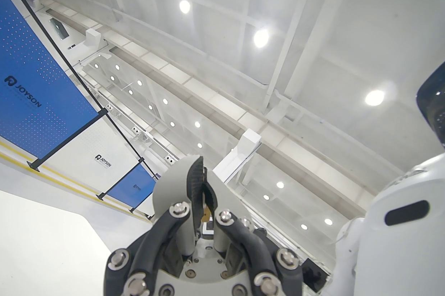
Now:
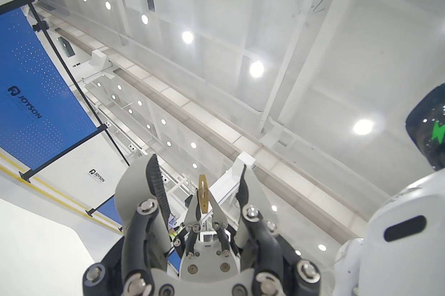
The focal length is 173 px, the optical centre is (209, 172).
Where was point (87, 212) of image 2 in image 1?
[98, 196]
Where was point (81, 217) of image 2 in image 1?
[92, 201]
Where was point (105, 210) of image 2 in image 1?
[114, 193]
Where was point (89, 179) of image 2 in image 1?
[96, 165]
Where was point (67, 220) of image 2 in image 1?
[79, 205]
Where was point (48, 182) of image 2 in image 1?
[57, 170]
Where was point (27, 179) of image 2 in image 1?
[36, 168]
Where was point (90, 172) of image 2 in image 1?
[96, 158]
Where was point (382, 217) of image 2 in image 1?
[384, 199]
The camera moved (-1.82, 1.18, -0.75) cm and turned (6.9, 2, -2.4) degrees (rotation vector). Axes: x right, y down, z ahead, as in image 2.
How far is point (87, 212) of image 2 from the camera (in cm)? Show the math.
In image 1: (98, 196)
Lens distortion: small
With the camera's turn undone = (98, 196) rotated by (-6.9, -2, 2.4) degrees = (85, 213)
Shift in x = 85 - 87 = -2 px, too small to triangulate
Depth: about 307.6 cm
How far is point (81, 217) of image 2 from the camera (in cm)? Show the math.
In image 1: (92, 201)
Lens distortion: small
With the camera's turn undone = (92, 201) rotated by (-6.9, -2, 2.4) degrees = (78, 219)
Shift in x = 78 - 81 = -3 px, too small to triangulate
Depth: about 265.9 cm
